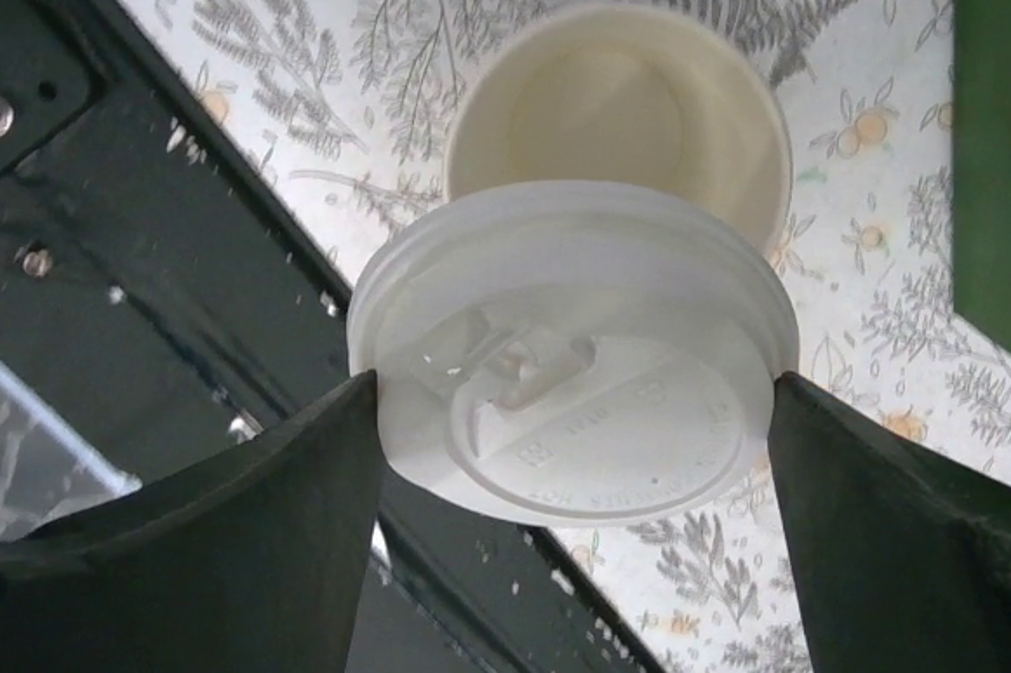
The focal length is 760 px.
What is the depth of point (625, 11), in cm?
24.3
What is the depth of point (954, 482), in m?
0.089
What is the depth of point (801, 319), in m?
0.303
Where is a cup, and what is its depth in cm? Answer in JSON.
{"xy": [618, 96], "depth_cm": 25.6}
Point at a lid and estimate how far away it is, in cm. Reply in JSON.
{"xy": [576, 331], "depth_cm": 12.8}
